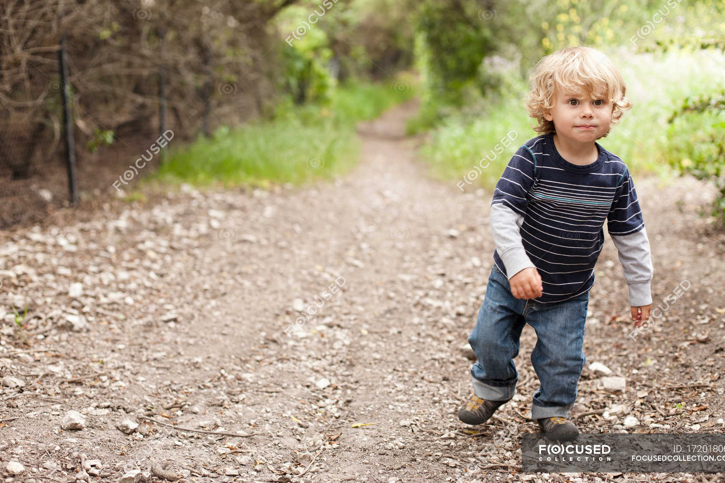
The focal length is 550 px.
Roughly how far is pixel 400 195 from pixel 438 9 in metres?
6.59

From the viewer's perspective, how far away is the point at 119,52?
246 inches

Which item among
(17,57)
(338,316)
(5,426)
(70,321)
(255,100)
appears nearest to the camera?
(5,426)

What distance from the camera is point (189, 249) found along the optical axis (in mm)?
4737

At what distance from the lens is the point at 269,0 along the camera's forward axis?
9044 mm

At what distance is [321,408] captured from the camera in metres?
2.79

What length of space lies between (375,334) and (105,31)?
4593mm

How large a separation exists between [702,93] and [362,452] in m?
5.29

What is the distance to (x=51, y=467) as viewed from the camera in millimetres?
2083

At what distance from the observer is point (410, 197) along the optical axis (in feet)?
22.9

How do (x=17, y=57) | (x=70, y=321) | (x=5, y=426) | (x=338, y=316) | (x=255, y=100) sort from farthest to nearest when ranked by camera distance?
(x=255, y=100) → (x=17, y=57) → (x=338, y=316) → (x=70, y=321) → (x=5, y=426)

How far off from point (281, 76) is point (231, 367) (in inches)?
318

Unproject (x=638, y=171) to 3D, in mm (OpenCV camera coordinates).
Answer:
(3106, -783, 6203)

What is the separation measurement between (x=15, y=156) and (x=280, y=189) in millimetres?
2754

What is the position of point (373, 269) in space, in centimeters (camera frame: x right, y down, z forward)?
(10, 24, 473)

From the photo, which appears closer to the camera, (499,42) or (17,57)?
(17,57)

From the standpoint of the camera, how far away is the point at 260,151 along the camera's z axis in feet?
23.8

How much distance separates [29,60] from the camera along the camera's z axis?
5.05 meters

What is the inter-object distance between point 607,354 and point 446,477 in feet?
4.84

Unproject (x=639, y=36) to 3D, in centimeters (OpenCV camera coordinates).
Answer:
(370, -274, 735)

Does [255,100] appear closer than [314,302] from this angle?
No

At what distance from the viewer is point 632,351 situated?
126 inches
